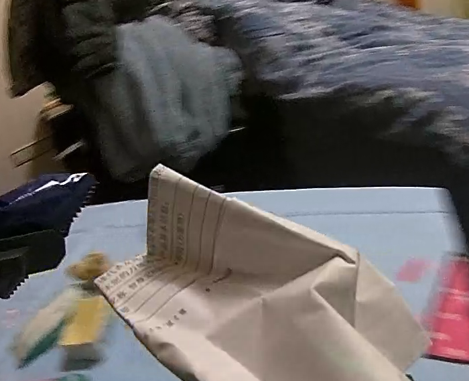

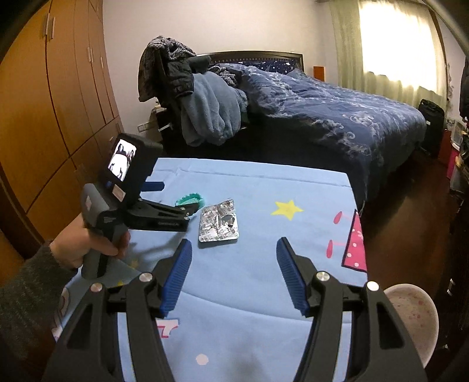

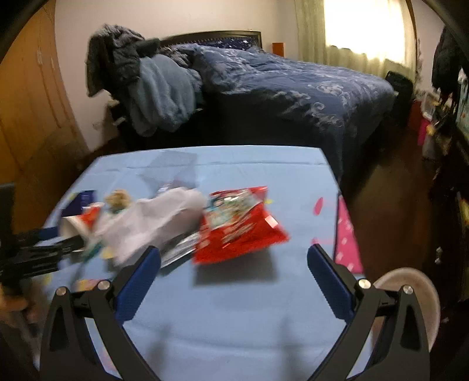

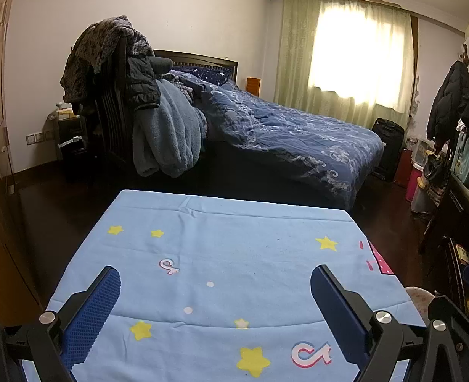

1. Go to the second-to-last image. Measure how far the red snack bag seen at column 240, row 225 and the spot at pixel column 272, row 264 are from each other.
Approximately 52 millimeters.
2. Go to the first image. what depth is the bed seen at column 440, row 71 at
Somewhere near 648 millimeters.
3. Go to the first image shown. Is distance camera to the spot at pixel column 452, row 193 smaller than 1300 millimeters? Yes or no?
Yes.
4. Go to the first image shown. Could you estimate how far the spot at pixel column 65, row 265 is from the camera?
It's 436 millimeters away.
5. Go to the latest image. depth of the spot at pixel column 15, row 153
The spot at pixel column 15, row 153 sits about 1289 millimeters away.
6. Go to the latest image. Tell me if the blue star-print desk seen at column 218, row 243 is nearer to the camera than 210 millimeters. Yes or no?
No.
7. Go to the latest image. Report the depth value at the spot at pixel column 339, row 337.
It's about 75 millimeters away.
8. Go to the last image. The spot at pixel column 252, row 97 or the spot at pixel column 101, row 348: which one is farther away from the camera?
The spot at pixel column 252, row 97 is the farther one.
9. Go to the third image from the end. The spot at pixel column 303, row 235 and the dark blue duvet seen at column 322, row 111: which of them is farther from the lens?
That's the dark blue duvet seen at column 322, row 111.
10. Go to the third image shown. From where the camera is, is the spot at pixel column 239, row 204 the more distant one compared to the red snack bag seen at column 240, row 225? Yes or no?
Yes.
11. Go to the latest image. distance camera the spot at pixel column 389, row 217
Roughly 1698 millimeters.
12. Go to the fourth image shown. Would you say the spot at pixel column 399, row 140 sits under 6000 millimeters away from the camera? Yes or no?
Yes.
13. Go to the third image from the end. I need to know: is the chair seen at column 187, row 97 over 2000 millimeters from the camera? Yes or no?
No.
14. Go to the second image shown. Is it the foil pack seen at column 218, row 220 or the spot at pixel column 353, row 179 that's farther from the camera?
The spot at pixel column 353, row 179 is more distant.
